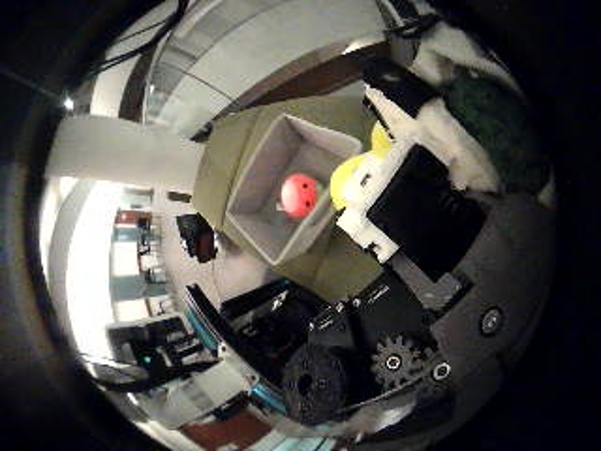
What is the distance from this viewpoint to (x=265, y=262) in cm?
56.2

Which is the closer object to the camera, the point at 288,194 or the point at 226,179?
the point at 288,194

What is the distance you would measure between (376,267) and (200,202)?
3.595ft

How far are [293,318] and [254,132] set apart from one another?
0.93m

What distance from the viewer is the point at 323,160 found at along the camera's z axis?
430 mm

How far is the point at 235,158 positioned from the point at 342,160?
22.49 inches

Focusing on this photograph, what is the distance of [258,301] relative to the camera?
0.42m

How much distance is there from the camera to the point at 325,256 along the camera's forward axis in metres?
0.44

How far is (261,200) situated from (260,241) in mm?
182

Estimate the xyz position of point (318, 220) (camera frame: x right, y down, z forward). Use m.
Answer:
(0.049, -0.003, 0.348)

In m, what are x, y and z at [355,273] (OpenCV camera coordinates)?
(0.169, 0.151, 0.384)

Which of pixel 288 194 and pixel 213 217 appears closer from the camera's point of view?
pixel 288 194

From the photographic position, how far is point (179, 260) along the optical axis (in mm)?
2378

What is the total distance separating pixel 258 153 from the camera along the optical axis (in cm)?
35.9

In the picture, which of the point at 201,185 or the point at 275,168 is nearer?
the point at 275,168

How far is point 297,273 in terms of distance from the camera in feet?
1.59

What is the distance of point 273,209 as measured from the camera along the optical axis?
0.52 m

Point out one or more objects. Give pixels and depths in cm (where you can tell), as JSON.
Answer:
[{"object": "red ball toy", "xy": [299, 194], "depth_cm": 36.1}, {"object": "grey container", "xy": [282, 183]}, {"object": "yellow toy", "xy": [350, 177]}]
